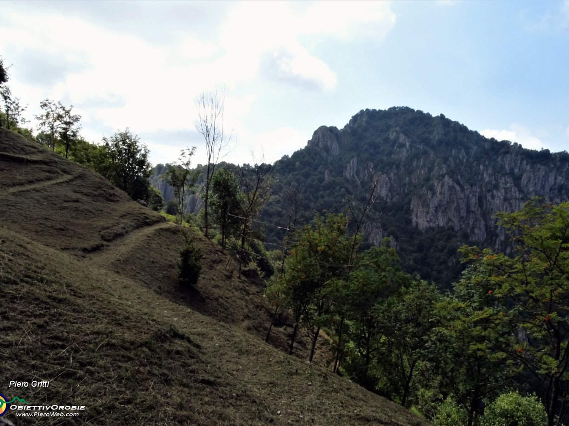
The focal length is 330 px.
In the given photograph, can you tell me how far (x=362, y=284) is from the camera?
11246 mm

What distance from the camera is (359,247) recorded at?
51.8 feet

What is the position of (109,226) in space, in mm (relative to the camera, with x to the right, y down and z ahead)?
(-8845, 706, 16825)

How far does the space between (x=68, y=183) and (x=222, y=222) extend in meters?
10.1

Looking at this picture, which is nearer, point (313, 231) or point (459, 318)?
point (459, 318)

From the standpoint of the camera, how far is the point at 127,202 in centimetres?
2109

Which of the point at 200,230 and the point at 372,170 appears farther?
the point at 200,230

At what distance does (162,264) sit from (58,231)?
4443 millimetres

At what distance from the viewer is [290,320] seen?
1980 cm

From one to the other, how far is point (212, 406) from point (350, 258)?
8.95 m

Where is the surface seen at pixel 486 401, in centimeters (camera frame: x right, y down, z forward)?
(665, 621, 1062)

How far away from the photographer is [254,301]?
18609 mm

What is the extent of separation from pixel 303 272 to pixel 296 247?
1910 millimetres

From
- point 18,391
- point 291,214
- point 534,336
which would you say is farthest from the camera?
point 291,214

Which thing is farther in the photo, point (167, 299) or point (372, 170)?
point (372, 170)

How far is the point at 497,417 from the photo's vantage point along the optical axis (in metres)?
15.1

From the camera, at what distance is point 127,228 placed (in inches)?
696

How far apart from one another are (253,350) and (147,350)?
4.47m

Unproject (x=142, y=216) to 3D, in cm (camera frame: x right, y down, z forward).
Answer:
(-855, 23, 2005)

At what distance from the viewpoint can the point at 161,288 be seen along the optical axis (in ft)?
46.3

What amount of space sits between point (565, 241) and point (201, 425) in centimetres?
849

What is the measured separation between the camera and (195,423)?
15.4 feet

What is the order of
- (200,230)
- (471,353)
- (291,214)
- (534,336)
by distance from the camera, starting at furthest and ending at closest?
(200,230), (291,214), (471,353), (534,336)
